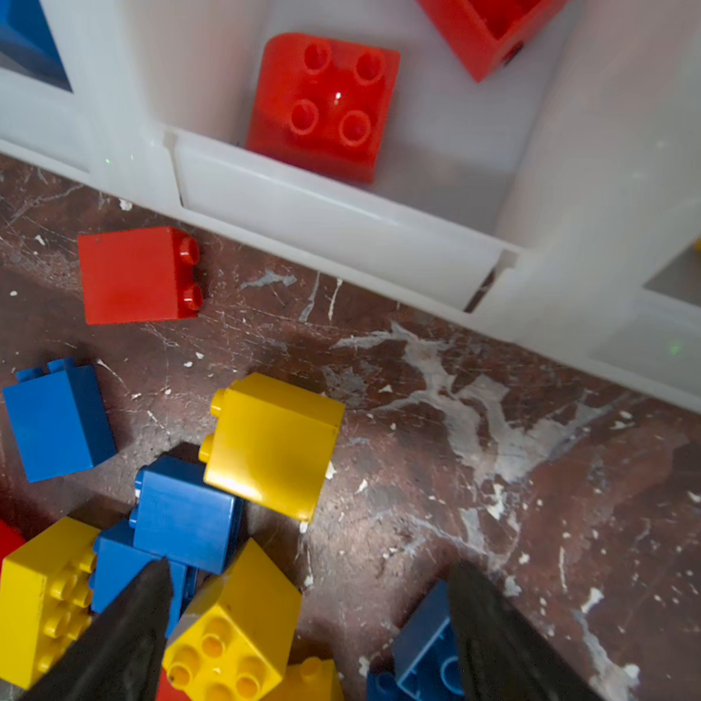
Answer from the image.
After img = np.fliplr(img), which side of the blue brick at (x=56, y=407) is the yellow square plastic brick at (x=270, y=448) on, right or left? Return JSON. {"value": "left"}
Suppose this photo were printed on window glass so it reads correctly from indoors. Seen from indoors, is the yellow square plastic brick at (x=270, y=448) to the left or right of the blue brick at (x=56, y=407)? Return JSON. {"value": "right"}
